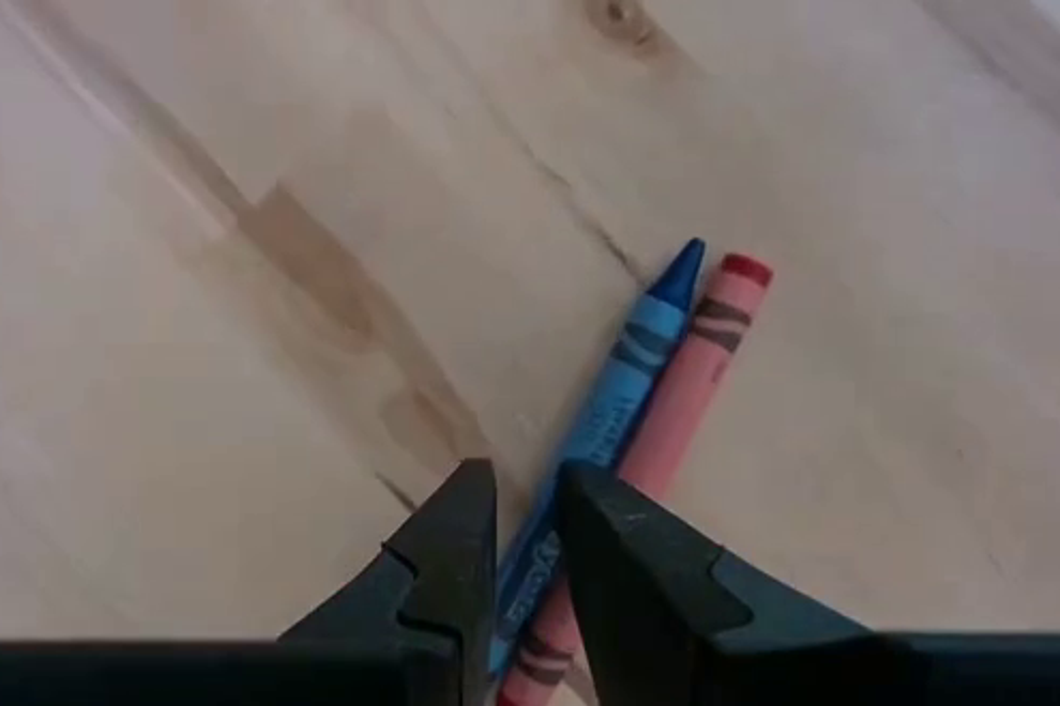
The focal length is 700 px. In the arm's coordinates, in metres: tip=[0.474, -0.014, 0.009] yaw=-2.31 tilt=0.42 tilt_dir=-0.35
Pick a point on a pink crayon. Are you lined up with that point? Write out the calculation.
Pink crayon: pixel (714, 343)
Where the gripper would land: (546, 492)
Offset right in the picture ~ 0.027 m
Offset up in the picture ~ 0.025 m
Picture right, in the arm's axes = (cos(yaw), sin(yaw)) = (cos(-2.31), sin(-2.31)) = (-0.674, -0.739)
Picture up, in the arm's axes = (-sin(yaw), cos(yaw)) = (0.739, -0.674)
Move = offset right * picture right + offset up * picture up = 0.027 * (-0.674, -0.739) + 0.025 * (0.739, -0.674) = (0.000, -0.037) m
New position = tip + move = (0.474, -0.014) + (0.000, -0.037) = (0.474, -0.051) m
Length of the move = sqrt(0.000**2 + (-0.037)**2) = 0.037 m
Lined up (within 0.02 m)? 0.037 >= 0.02, so no
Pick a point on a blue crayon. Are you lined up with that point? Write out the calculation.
Blue crayon: pixel (634, 366)
Where the gripper would land: (546, 492)
Offset right in the picture ~ 0.014 m
Offset up in the picture ~ 0.021 m
Picture right, in the arm's axes = (cos(yaw), sin(yaw)) = (cos(-2.31), sin(-2.31)) = (-0.674, -0.739)
Picture up, in the arm's axes = (-sin(yaw), cos(yaw)) = (0.739, -0.674)
Move = offset right * picture right + offset up * picture up = 0.014 * (-0.674, -0.739) + 0.021 * (0.739, -0.674) = (0.006, -0.025) m
New position = tip + move = (0.474, -0.014) + (0.006, -0.025) = (0.480, -0.039) m
Length of the move = sqrt(0.006**2 + (-0.025)**2) = 0.026 m
Lined up (within 0.02 m)? 0.026 >= 0.02, so no
